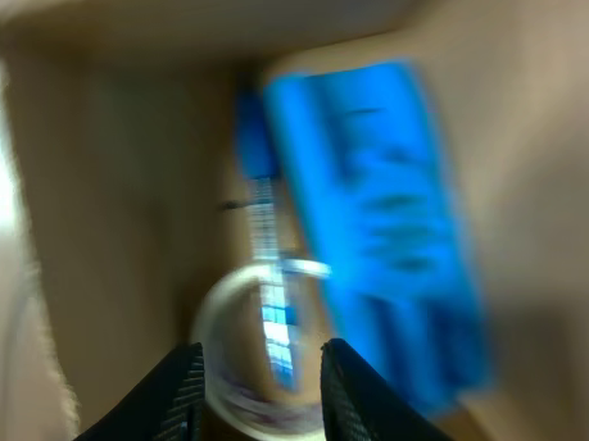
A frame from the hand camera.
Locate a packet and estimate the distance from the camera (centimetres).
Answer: (379, 209), 16.1 cm
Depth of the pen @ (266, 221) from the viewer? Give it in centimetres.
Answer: 19.1
